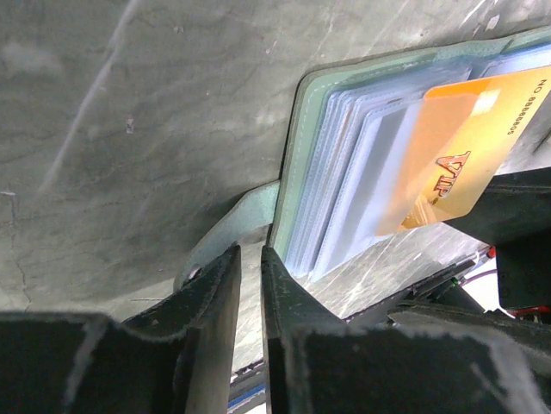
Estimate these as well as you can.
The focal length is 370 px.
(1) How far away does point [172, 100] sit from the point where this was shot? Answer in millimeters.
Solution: About 86 mm.
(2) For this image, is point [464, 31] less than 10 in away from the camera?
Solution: yes
